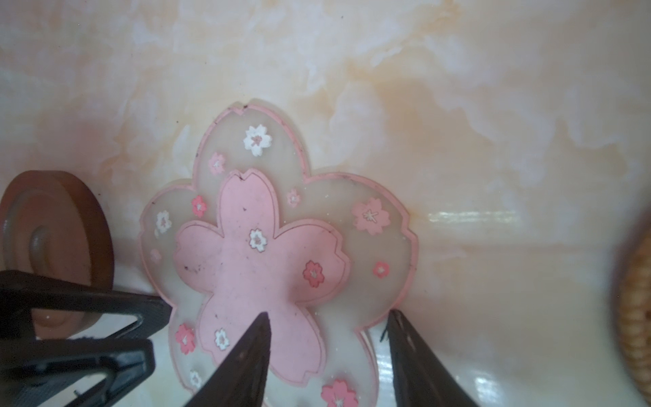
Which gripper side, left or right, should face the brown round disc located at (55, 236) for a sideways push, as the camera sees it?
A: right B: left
B
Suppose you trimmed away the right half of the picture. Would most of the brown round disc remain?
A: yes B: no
A
